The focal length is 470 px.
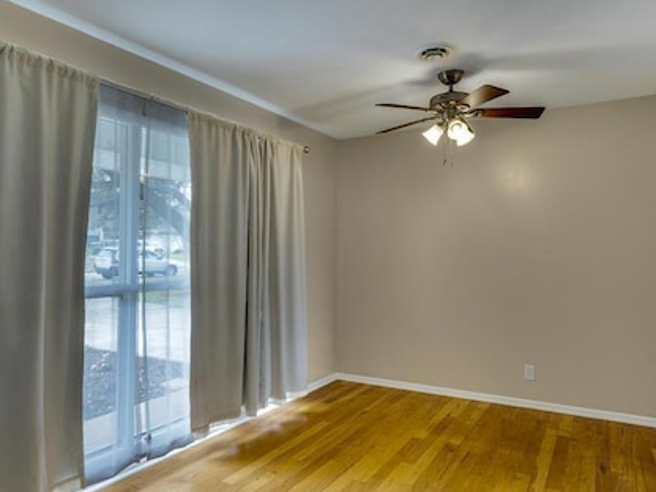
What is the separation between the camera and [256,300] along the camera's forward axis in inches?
140

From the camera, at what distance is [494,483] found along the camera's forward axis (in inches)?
107

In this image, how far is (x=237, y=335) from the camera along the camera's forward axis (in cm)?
339

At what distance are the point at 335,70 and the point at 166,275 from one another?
173 cm

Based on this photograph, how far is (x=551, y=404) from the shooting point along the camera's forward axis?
3.96 meters

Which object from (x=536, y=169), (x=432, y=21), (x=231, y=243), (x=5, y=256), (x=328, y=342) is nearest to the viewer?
(x=5, y=256)

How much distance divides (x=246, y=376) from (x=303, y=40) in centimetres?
234

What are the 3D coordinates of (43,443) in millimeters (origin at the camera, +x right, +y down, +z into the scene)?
(-1351, 940, 2148)

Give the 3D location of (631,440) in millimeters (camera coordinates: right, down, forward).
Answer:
(2138, 1379, 3344)

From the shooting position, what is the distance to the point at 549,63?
3.06m

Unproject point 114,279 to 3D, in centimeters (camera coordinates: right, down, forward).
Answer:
(-121, 19, 261)

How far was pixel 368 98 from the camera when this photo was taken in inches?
145

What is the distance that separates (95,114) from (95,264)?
801 mm

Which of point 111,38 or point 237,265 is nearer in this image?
point 111,38

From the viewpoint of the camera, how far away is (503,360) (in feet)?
13.6

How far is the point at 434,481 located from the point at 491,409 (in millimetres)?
1484

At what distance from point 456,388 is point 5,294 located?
3.66m

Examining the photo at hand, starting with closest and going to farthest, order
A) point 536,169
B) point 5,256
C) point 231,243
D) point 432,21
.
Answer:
point 5,256 → point 432,21 → point 231,243 → point 536,169

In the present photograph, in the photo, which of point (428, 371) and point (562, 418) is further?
point (428, 371)

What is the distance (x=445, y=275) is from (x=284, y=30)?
2.67 metres

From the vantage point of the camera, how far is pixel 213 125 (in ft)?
10.7

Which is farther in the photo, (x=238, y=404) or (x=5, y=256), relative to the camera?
(x=238, y=404)

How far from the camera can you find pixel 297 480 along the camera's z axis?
9.00ft
